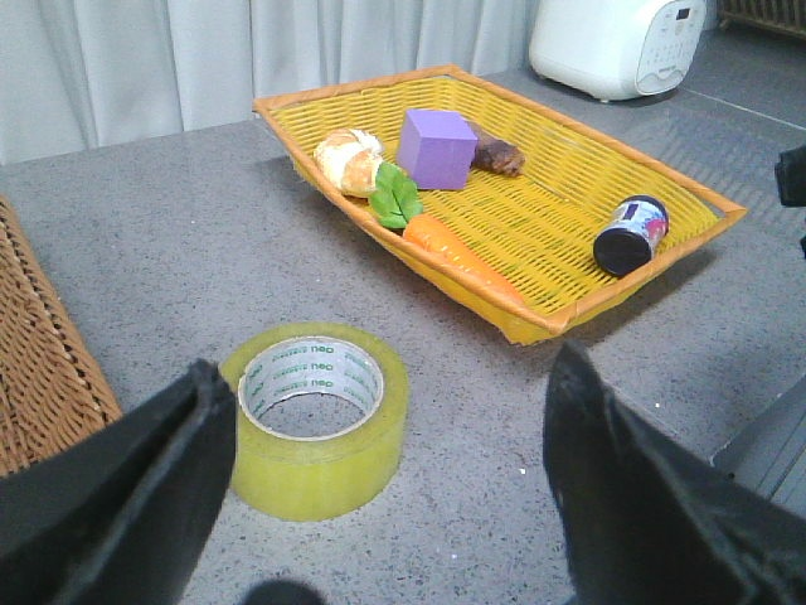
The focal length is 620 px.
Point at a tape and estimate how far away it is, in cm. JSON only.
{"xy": [317, 478], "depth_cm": 31.9}
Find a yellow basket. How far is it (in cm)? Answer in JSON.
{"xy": [533, 223], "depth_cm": 60.6}
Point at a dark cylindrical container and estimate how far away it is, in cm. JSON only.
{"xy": [625, 245], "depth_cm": 51.4}
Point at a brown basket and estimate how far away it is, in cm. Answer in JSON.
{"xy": [57, 397], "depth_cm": 33.1}
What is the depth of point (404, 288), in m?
0.512
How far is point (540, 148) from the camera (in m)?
0.676
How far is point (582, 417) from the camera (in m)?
0.097
